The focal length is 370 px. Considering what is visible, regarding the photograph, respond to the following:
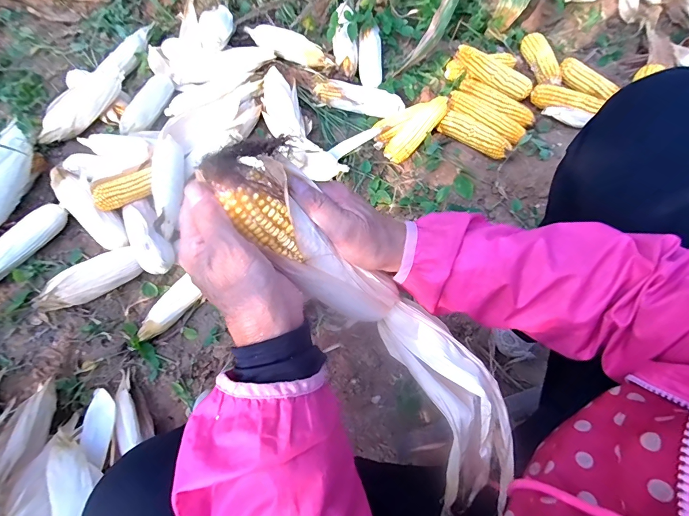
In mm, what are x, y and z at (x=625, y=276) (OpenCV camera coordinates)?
(218, 14, 285)

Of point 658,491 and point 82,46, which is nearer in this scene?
point 658,491

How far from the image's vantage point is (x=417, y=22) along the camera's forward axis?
36.83 inches

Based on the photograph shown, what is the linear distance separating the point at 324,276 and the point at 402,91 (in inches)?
26.11

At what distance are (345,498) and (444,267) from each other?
0.586ft

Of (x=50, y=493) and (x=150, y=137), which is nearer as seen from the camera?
(x=50, y=493)

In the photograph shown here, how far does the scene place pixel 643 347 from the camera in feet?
0.893

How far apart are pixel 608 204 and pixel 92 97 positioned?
0.999m

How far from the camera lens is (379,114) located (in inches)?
32.70

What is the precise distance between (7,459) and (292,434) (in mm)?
620

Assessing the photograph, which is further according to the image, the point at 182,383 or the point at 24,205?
the point at 24,205

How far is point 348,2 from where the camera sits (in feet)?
3.172

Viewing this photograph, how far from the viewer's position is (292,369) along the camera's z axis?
24.4 cm

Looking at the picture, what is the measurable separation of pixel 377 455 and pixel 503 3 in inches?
40.18

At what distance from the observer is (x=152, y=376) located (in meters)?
0.675

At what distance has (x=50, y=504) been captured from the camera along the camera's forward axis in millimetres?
507

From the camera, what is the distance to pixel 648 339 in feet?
0.879

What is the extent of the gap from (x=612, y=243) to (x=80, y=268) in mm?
836

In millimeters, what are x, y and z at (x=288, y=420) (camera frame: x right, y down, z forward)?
(-35, 101, 228)

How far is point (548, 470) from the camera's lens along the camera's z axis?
22.8 centimetres

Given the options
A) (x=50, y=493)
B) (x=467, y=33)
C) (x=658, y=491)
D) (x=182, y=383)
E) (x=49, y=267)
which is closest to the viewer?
(x=658, y=491)

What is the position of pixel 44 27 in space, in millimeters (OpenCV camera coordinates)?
(-811, -624, 992)

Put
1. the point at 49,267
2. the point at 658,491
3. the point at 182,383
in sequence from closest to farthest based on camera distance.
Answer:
the point at 658,491
the point at 182,383
the point at 49,267
